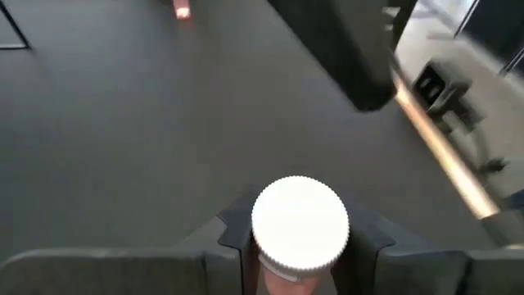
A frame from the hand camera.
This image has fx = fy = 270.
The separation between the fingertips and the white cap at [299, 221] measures 3.3 centimetres.
